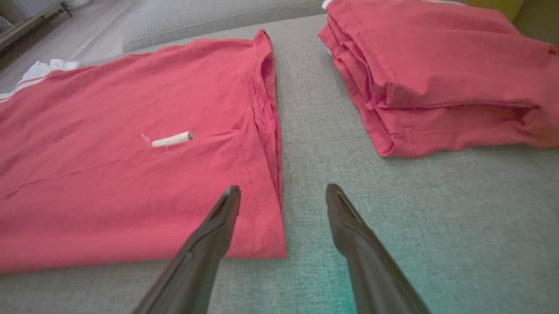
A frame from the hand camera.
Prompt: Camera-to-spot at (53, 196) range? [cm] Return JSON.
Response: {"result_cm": 14.7}

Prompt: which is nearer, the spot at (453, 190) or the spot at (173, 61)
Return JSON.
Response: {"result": "spot at (453, 190)"}

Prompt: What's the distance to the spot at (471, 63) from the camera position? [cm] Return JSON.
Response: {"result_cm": 13.7}

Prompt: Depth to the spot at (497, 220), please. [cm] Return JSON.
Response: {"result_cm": 11.4}

